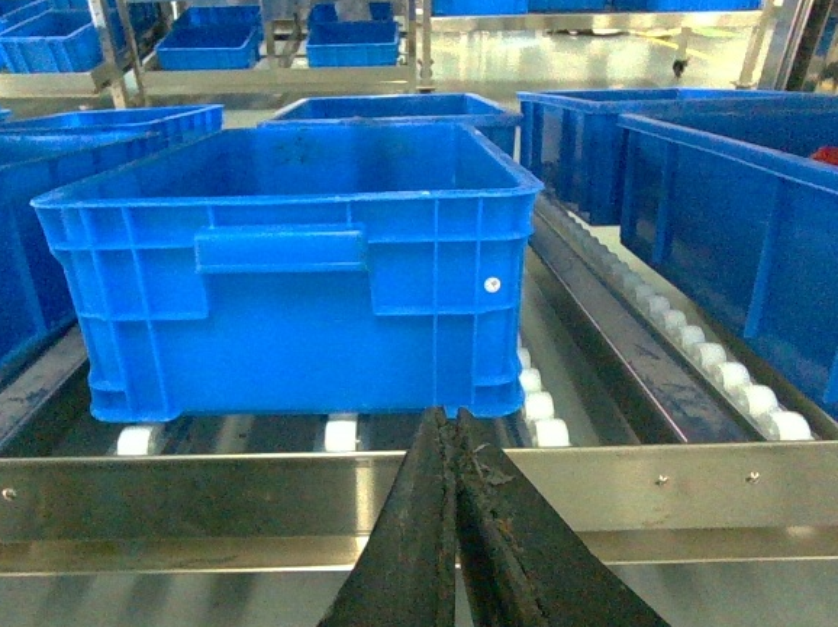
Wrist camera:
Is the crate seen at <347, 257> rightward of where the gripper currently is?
nope
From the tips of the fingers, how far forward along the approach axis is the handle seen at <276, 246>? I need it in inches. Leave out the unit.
9.4
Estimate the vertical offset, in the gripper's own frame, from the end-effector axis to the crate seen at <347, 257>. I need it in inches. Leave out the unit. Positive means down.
3.3
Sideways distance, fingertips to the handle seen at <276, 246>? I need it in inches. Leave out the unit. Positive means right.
-3.0
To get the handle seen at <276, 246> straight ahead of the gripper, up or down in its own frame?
down
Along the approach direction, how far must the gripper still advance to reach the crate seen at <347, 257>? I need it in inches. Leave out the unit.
9.4
